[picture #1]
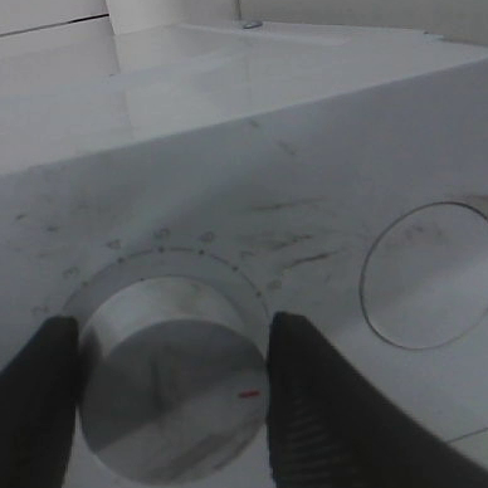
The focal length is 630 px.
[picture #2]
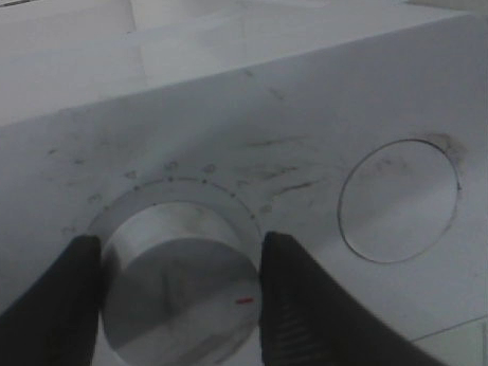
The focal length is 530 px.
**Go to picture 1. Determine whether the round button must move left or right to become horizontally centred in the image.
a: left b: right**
a

